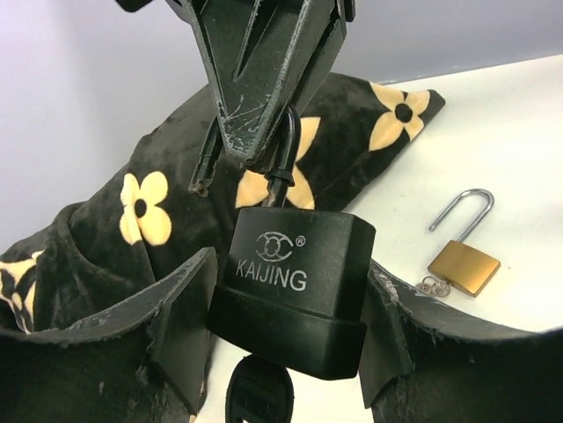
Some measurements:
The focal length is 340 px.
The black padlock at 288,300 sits 4 inches from the camera.
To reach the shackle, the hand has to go right.
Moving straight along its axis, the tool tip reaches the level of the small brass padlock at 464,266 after 4 inches.
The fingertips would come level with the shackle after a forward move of 8 inches.
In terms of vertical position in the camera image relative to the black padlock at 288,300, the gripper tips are further up.
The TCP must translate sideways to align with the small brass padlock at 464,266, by 7 inches to the right.
